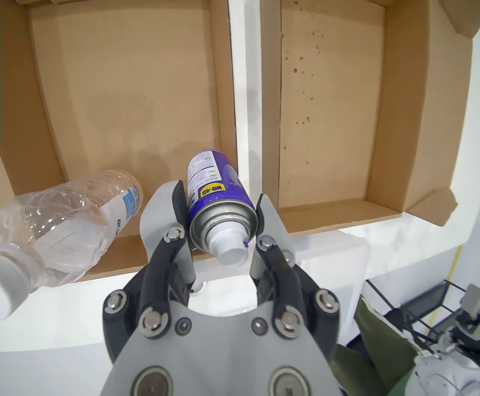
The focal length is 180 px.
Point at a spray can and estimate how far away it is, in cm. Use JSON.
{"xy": [222, 215], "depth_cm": 10.6}
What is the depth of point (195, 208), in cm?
11.3
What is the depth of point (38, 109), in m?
0.18
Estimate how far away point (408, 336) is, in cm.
103.5
